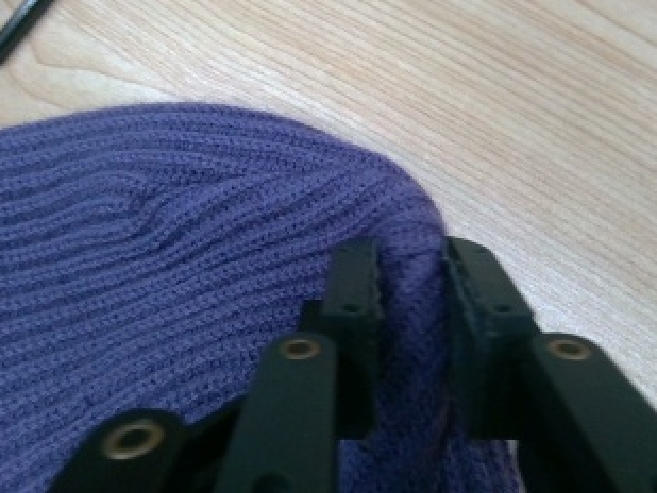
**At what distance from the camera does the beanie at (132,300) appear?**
11.1 cm

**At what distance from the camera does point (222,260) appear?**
11.0 cm

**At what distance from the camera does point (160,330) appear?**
10.7 cm

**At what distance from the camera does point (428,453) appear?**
9.2 cm

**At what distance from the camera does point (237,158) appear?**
11.6 cm

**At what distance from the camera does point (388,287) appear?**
9.7 cm

